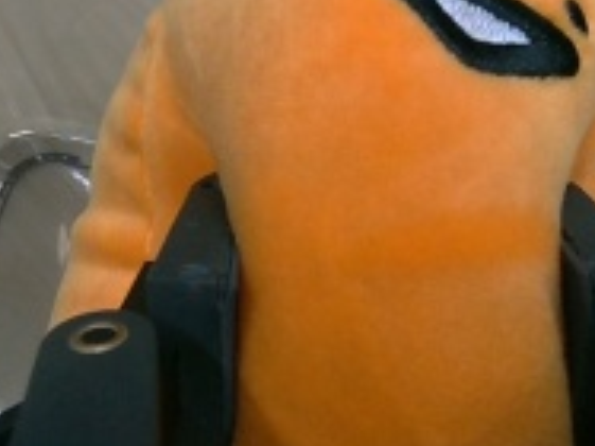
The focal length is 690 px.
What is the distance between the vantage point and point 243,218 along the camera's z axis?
0.08 meters

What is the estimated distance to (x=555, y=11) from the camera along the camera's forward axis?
80 mm

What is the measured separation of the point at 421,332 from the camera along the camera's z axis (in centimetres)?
7.3

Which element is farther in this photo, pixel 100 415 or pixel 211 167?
pixel 211 167

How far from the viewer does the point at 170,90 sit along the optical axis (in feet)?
0.31

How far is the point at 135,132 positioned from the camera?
0.354 ft

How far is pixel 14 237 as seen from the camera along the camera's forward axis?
26.8cm

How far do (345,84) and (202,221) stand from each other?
2.5 cm

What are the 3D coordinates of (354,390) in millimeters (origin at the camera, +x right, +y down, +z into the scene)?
(6, 18, 75)

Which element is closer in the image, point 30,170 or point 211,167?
point 211,167

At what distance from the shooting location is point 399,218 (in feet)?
0.24

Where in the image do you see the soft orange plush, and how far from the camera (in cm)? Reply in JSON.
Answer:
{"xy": [396, 113], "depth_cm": 7.1}

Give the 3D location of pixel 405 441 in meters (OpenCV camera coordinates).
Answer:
(0.012, 0.023, 0.075)

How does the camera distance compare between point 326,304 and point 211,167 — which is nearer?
point 326,304

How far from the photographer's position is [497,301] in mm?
73

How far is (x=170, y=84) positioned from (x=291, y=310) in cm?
3.8

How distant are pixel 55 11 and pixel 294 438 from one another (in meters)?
0.19

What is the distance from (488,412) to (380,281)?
0.060 feet
